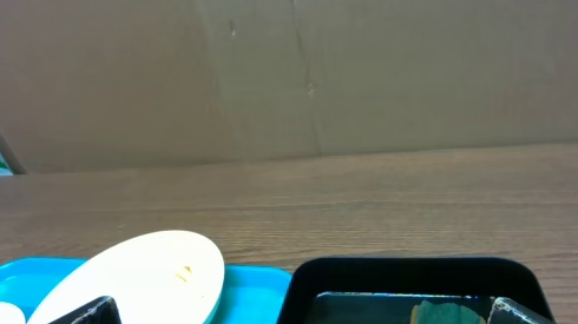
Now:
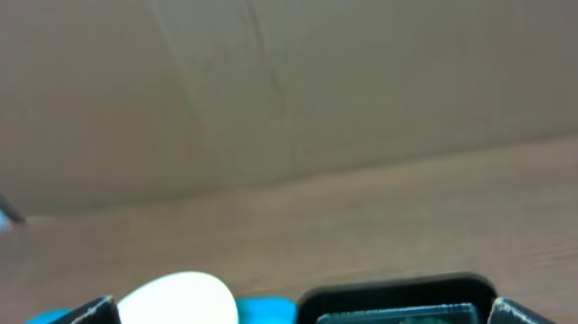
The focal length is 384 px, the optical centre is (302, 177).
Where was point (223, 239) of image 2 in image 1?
[223, 206]
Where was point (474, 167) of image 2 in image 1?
[511, 160]
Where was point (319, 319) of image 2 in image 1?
[318, 296]
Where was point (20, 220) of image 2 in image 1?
[22, 173]
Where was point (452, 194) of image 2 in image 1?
[483, 184]
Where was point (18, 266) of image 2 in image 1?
[7, 214]
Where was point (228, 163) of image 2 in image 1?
[240, 131]
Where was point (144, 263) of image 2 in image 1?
[135, 222]
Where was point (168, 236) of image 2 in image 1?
[165, 198]
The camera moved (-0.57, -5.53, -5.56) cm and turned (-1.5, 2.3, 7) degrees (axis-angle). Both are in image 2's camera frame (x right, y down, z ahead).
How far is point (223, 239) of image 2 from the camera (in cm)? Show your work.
In image 1: (223, 206)
Lens distortion: small
Without the rotation = (223, 206) rotated by (1.5, -2.3, -7) degrees = (211, 207)
Shift in y = 207 − 239 = -32 px
Pixels from centre = 207 − 177 = 30 px
Depth = (focal length × move down − pixels from centre × move ahead) ÷ shift = (384 × (-5.53) − 30 × (-5.56)) ÷ (-32) = (-2123.52 − (-166.8)) ÷ (-32) = -1956.72 ÷ (-32) = 61.1 cm
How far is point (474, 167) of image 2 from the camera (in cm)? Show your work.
In image 1: (511, 160)
Lens distortion: small
Without the rotation = (511, 160) rotated by (1.5, -2.3, -7) degrees = (488, 126)
Shift in y = 126 − 167 = -41 px
Pixels from centre = 126 − 177 = -51 px
Depth = (focal length × move down − pixels from centre × move ahead) ÷ shift = (384 × (-5.53) − (-51) × (-5.56)) ÷ (-41) = (-2123.52 − 283.56) ÷ (-41) = -2407.08 ÷ (-41) = 58.7 cm
